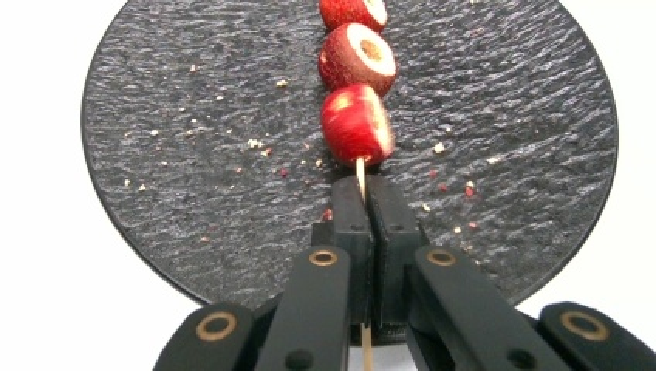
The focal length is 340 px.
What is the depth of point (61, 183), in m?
0.14
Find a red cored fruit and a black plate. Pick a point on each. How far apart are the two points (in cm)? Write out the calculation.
Red cored fruit: pixel (356, 56), depth ~ 10.9 cm
Black plate: pixel (500, 95), depth ~ 14.4 cm
Gap across the image ~ 6.5 cm
Depth gap = 14.4 - 10.9 = 3.5 cm
Straight-line distance = sqrt(gap across the image**2 + depth gap**2) = sqrt(6.5**2 + 3.5**2) = 7.4 cm
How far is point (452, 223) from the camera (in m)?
0.12
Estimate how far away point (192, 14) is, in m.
0.15
